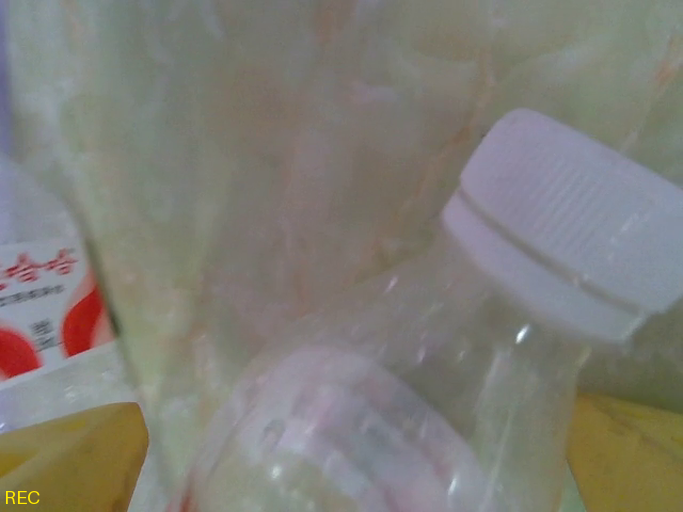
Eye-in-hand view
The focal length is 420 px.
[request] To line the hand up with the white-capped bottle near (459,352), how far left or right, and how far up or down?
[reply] right 2.6 cm; up 0.9 cm
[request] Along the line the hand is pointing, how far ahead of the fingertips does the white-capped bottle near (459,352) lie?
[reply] roughly 1.2 cm
